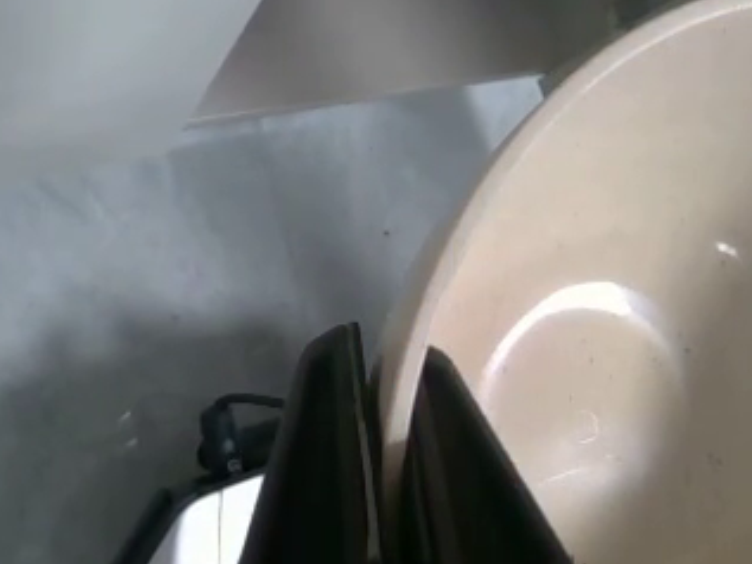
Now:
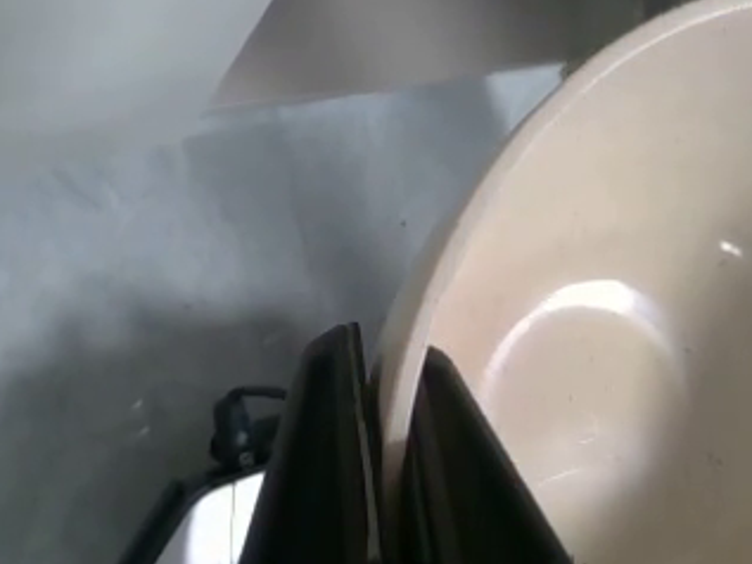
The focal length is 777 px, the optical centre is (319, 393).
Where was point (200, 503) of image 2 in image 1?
[188, 511]
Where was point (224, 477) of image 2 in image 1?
[211, 484]
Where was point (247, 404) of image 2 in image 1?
[235, 411]
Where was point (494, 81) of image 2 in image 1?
[474, 92]
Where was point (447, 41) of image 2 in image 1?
[427, 52]
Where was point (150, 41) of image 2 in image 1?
[133, 53]
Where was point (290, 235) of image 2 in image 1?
[275, 245]
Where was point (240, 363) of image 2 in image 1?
[227, 372]
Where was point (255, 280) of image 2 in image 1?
[240, 290]
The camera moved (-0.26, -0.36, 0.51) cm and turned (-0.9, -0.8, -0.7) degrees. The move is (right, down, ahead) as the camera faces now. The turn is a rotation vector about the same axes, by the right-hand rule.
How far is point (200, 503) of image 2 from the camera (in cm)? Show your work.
Same point in image 1: (188, 511)
Lens distortion: small
Without the rotation = (188, 511) rotated by (0.9, 0.8, 0.7) degrees = (198, 497)
Parallax in y = 497 - 503 = -6 px, too small to triangulate
Estimated depth ≈ 49.6 cm
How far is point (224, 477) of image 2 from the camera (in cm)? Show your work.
Same point in image 1: (211, 484)
Lens distortion: small
Without the rotation = (211, 484) rotated by (0.9, 0.8, 0.7) degrees = (221, 470)
Parallax in y = 470 - 477 = -7 px, too small to triangulate
Estimated depth ≈ 51.2 cm
